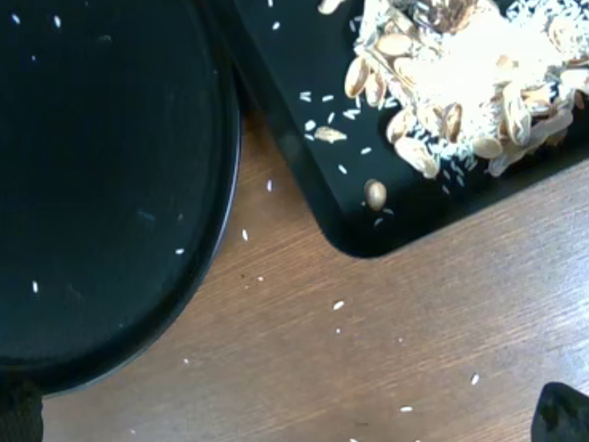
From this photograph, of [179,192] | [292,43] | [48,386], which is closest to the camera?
[292,43]

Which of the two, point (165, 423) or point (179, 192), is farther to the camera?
point (165, 423)

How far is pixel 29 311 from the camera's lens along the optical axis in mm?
348

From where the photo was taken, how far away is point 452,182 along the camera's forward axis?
29.5 centimetres

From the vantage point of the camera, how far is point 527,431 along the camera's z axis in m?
0.311

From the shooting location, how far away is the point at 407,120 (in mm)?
291

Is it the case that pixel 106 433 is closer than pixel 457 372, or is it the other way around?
pixel 457 372

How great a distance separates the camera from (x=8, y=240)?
1.125 ft

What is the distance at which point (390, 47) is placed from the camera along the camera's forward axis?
284 millimetres

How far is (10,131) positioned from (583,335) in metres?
0.373

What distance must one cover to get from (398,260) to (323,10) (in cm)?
15.1

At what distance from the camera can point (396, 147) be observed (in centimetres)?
29.5

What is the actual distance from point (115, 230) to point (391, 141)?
0.180 m

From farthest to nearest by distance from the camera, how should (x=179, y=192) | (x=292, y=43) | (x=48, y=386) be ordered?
(x=48, y=386)
(x=179, y=192)
(x=292, y=43)

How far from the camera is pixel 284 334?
1.069 ft

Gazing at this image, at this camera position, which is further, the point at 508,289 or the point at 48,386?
the point at 48,386

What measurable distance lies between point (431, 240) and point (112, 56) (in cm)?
22.2

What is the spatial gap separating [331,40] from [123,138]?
0.457ft

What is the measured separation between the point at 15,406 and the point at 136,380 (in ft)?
0.911

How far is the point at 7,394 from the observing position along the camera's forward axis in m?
0.085

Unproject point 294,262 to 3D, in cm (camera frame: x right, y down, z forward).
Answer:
(0.0, 2.5, 31.8)

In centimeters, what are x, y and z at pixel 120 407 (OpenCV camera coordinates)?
(-11.9, 12.7, 35.1)

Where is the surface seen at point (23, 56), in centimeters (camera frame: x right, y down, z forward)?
(-17.2, -10.4, 32.3)
